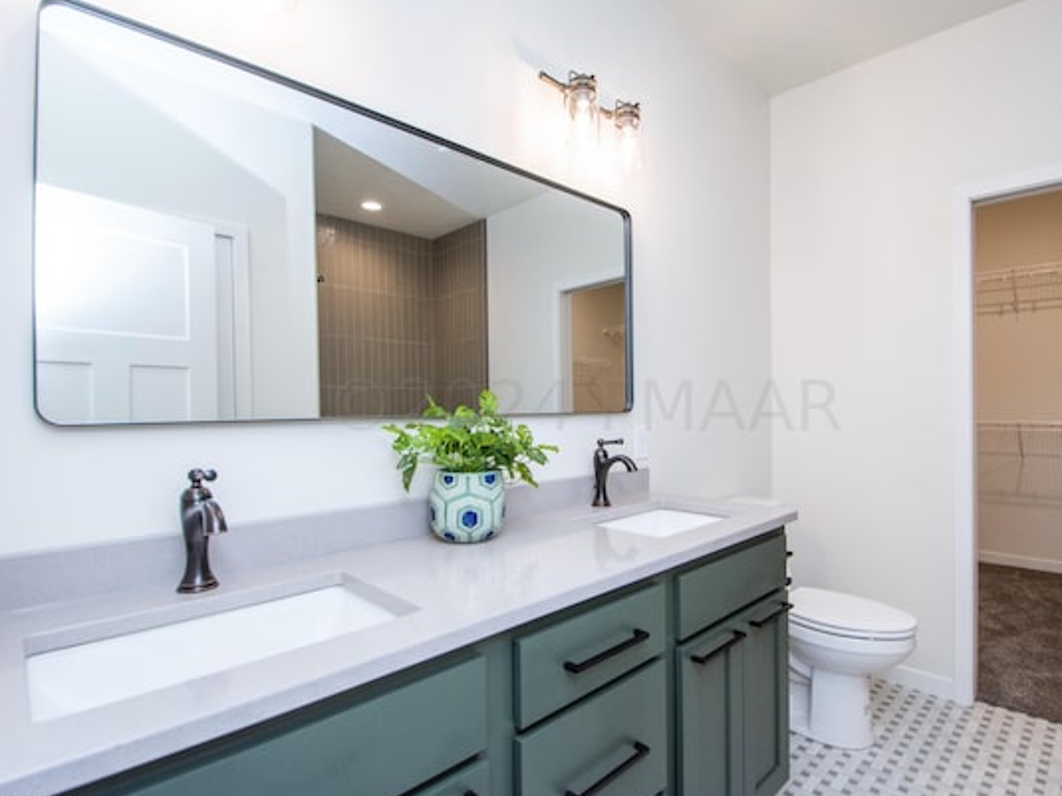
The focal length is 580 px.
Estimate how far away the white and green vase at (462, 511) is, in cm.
129.7
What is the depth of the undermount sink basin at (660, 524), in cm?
177.2
